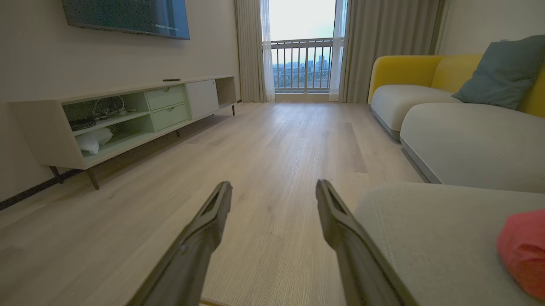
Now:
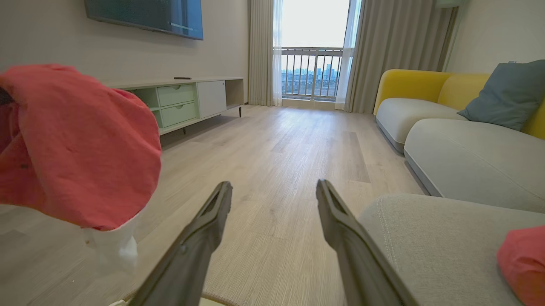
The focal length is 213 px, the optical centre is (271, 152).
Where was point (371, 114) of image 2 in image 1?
[366, 103]
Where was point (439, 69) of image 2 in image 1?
[431, 52]
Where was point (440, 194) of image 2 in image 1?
[438, 180]
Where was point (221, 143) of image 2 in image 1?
[215, 143]
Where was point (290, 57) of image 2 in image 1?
[280, 51]
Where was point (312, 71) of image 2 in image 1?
[304, 64]
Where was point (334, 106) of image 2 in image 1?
[328, 97]
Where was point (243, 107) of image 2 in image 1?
[236, 105]
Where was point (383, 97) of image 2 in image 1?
[377, 85]
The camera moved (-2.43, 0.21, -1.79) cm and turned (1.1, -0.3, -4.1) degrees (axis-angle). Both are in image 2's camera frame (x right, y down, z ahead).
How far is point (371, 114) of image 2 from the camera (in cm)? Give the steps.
Match in image 1: (366, 103)
Lens distortion: small
Without the rotation = (366, 103) rotated by (-1.1, 0.3, 4.1) degrees = (370, 114)
Parallax in x = 370 - 371 = -1 px, too small to triangulate
Depth: about 330.9 cm
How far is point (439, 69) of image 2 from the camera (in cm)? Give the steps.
Match in image 1: (431, 52)
Lens distortion: small
Without the rotation = (431, 52) rotated by (-1.1, 0.3, 4.1) degrees = (438, 68)
Parallax in x = 438 - 439 = -1 px, too small to triangulate
Depth: about 302.8 cm
